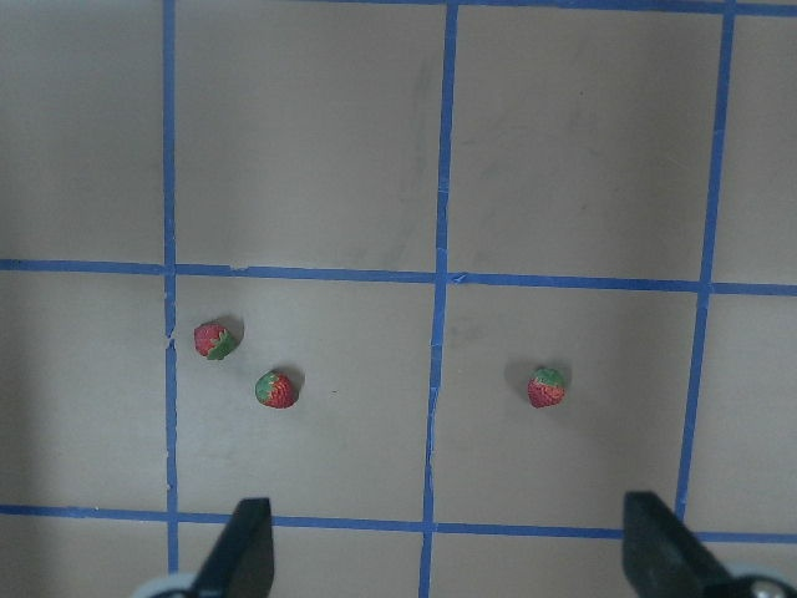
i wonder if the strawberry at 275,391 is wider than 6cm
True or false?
false
